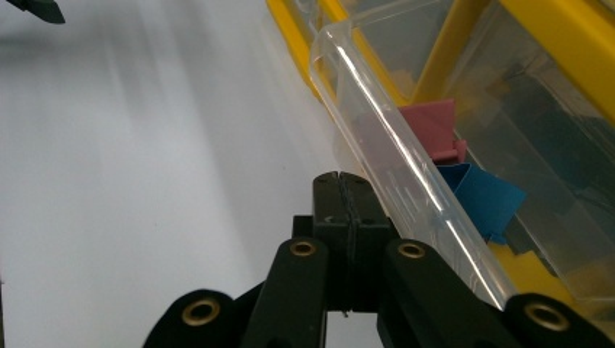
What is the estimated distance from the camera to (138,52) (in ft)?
1.188

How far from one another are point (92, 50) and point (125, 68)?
54mm

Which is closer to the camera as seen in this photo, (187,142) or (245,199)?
(245,199)

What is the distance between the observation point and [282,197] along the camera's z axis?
11.35 inches

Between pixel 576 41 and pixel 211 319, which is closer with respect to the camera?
pixel 211 319

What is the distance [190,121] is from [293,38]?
0.139m

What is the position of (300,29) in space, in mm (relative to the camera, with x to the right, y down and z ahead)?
(-7, -151, 330)

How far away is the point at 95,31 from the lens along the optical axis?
37.6 centimetres

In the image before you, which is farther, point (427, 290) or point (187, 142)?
point (187, 142)

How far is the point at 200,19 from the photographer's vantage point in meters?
0.382

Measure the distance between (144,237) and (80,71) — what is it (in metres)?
0.217

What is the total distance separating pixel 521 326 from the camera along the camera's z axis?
54mm

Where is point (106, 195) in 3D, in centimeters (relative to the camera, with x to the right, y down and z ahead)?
(-18.7, 2.0, 29.2)

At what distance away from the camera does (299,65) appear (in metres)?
0.334

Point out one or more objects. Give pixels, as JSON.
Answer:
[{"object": "clear drawer", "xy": [406, 174]}]

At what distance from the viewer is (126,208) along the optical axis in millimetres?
287

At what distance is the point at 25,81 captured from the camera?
345 mm

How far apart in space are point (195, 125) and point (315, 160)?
0.129 m
